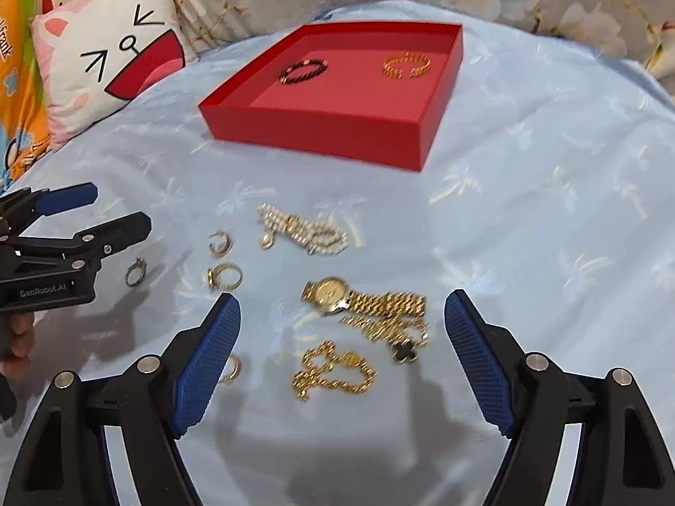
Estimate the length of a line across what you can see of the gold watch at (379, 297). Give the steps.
True span ≈ 7.1 cm
Endpoints: (302, 294), (425, 299)
Span in pixels = √((425 − 302)² + (299 − 294)²) = 123 px
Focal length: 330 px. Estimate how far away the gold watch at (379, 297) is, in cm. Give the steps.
Depth = focal length × true span ÷ span in pixels = 330 × 7.1 ÷ 123 = 19.0 cm
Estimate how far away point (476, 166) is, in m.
0.255
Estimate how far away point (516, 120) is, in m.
0.288
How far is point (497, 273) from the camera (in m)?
0.181
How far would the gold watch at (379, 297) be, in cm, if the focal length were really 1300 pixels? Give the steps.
Depth = focal length × true span ÷ span in pixels = 1300 × 7.1 ÷ 123 = 75.0 cm
